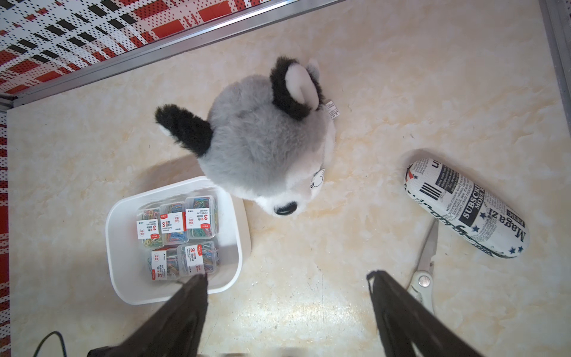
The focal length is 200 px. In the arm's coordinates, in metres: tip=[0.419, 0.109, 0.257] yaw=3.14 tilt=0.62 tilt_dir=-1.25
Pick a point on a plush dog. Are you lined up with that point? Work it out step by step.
Plush dog: pixel (262, 143)
Going straight down, the gripper lands at: (321, 227)
Offset right in the image: about -0.024 m
Offset up in the image: about 0.075 m
Image right, in the arm's axes = (cos(yaw), sin(yaw)) = (cos(3.14), sin(3.14)) = (-1.000, 0.002)
Image up, in the arm's axes = (-sin(yaw), cos(yaw)) = (-0.002, -1.000)
Move = offset right * image right + offset up * image up = -0.024 * (-1.000, 0.002) + 0.075 * (-0.002, -1.000) = (0.024, -0.075) m
Goal = tip + move = (0.419, 0.109) + (0.024, -0.075) = (0.443, 0.034) m
Length of the move = sqrt(0.024^2 + (-0.075)^2) = 0.079 m
Lined up (within 0.02 m)? 0.079 >= 0.02, so no
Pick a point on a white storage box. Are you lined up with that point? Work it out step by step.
White storage box: pixel (135, 288)
Going straight down, the gripper lands at: (321, 227)
Offset right in the image: about -0.318 m
Offset up in the image: about -0.103 m
Image right, in the arm's axes = (cos(yaw), sin(yaw)) = (cos(3.14), sin(3.14)) = (-1.000, 0.002)
Image up, in the arm's axes = (-sin(yaw), cos(yaw)) = (-0.002, -1.000)
Move = offset right * image right + offset up * image up = -0.318 * (-1.000, 0.002) + (-0.103) * (-0.002, -1.000) = (0.318, 0.102) m
Goal = tip + move = (0.419, 0.109) + (0.318, 0.102) = (0.737, 0.211) m
Length of the move = sqrt(0.318^2 + 0.102^2) = 0.334 m
Lined up (within 0.02 m)? 0.334 >= 0.02, so no
